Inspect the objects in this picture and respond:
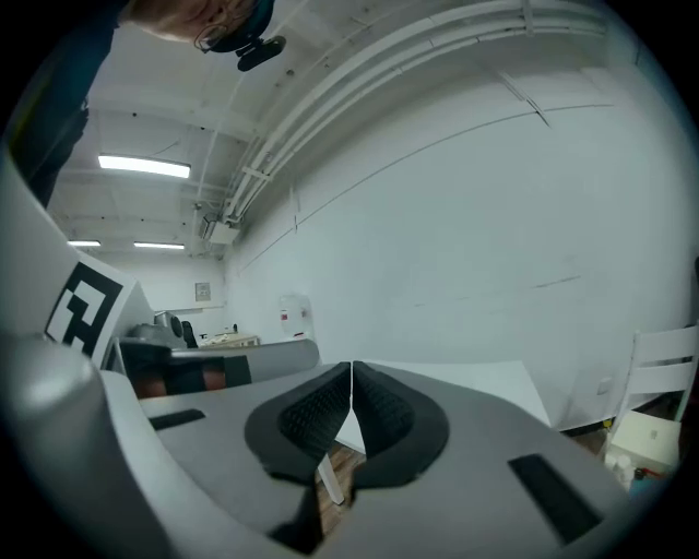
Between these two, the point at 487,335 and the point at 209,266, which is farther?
the point at 209,266

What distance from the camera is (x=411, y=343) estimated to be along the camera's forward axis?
102.2 cm

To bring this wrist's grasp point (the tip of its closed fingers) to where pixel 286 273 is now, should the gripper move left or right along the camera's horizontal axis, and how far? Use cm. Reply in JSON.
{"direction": "left", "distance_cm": 78.6}

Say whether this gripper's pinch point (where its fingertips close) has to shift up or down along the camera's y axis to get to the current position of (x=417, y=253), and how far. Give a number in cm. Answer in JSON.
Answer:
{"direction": "up", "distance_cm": 21.3}

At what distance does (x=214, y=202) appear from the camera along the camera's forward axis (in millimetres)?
2409

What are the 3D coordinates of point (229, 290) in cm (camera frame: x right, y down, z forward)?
(-327.1, 33.6, 390.8)

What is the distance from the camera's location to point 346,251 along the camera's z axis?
1.384m

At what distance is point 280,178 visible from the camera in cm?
219.7

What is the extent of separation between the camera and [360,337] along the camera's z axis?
128.2 centimetres

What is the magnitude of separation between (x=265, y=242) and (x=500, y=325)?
2865 mm

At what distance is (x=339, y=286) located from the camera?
1.430 m

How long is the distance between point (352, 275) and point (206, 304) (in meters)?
4.990

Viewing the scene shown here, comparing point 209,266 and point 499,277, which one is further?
point 209,266

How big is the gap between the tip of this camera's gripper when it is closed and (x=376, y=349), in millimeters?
1208

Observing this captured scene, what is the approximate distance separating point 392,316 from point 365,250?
0.533 m

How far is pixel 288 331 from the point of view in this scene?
5.076 ft

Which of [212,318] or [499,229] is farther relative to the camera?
[212,318]

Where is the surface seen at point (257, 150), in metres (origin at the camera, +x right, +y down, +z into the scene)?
(-1.214, -1.679, 1.662)

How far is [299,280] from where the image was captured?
180.5 centimetres

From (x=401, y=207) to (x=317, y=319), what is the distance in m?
1.262

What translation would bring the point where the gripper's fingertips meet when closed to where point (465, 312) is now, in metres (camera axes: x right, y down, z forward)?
(0.668, 0.143, 0.717)

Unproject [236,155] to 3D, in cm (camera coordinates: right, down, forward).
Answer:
(-178.3, -193.2, 192.2)

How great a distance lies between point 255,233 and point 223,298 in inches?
117.69

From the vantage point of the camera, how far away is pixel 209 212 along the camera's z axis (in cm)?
241.2

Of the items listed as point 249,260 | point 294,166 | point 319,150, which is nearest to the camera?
point 319,150

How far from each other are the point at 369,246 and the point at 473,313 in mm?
833

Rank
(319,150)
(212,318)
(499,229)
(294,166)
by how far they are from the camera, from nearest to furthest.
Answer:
(499,229) → (319,150) → (294,166) → (212,318)
